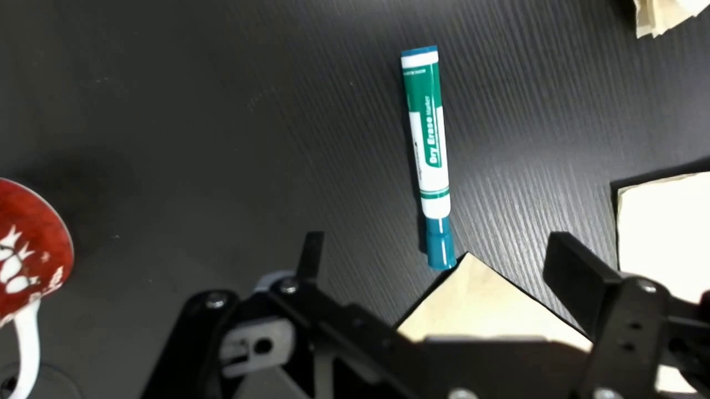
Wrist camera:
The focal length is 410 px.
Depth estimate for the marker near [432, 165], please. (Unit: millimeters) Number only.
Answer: 234
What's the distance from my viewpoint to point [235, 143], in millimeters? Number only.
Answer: 245
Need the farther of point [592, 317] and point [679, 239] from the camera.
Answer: point [679, 239]
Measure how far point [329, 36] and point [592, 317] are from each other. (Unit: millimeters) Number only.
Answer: 183
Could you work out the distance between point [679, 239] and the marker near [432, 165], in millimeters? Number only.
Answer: 174
